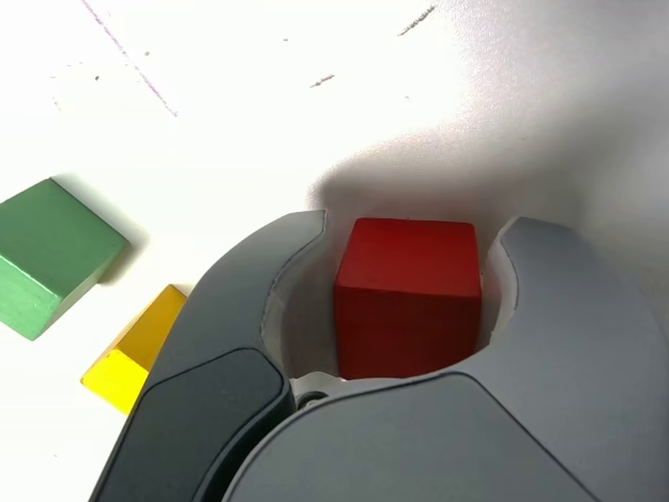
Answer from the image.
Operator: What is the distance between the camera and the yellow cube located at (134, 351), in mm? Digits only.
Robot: 162
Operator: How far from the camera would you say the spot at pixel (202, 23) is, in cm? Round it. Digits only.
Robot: 12
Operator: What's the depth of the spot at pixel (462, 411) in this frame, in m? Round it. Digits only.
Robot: 0.06
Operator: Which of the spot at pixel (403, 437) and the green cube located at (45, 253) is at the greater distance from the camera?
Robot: green cube located at (45, 253)
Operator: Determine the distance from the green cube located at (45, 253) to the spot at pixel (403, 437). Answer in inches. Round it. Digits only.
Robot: 6
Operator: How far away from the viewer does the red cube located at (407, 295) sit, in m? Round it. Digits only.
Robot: 0.11
